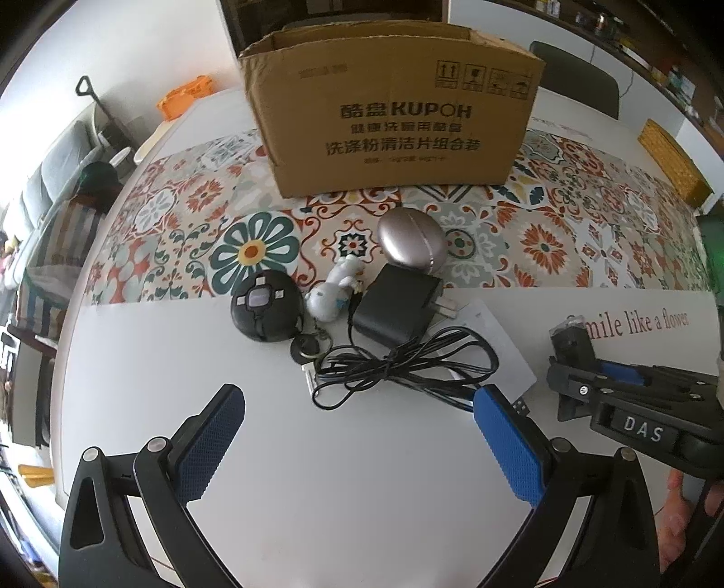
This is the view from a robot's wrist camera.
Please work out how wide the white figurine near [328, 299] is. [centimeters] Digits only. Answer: 2.2
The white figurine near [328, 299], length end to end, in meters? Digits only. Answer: 0.053
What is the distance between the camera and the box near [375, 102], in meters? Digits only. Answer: 0.163
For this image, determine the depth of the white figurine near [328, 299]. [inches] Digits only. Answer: 7.2
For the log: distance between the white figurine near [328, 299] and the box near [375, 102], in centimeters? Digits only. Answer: 14.9
